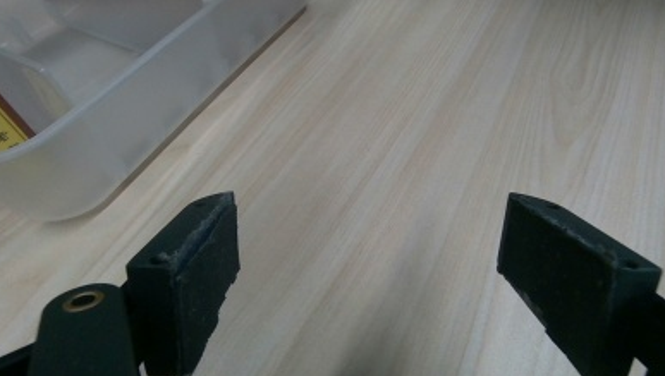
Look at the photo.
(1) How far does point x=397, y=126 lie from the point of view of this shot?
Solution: roughly 19.9 cm
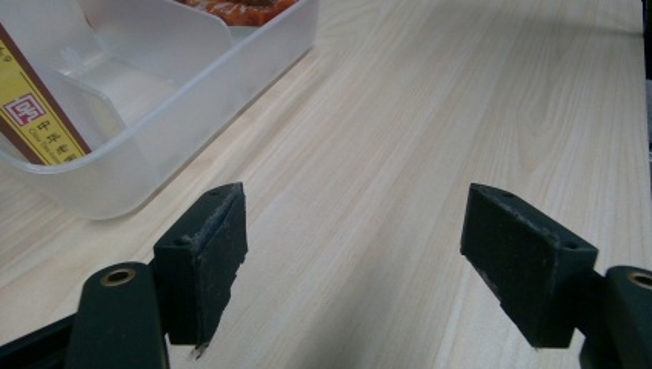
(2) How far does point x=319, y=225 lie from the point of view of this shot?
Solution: roughly 17.6 cm
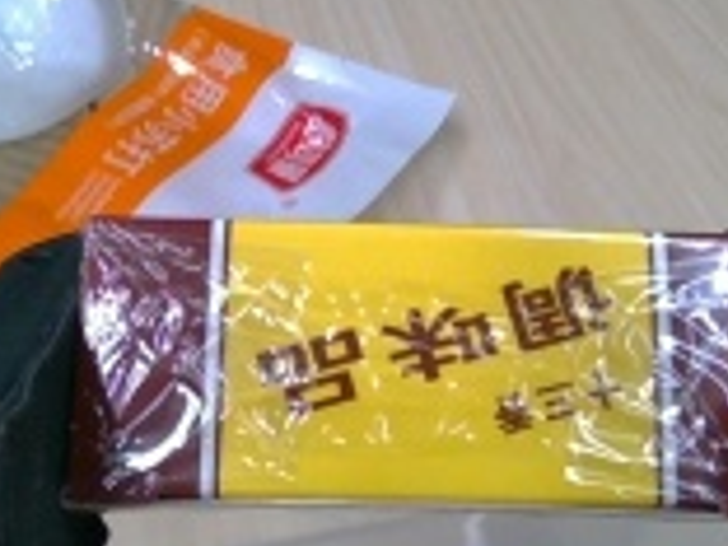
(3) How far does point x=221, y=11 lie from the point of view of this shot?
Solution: roughly 39.3 cm
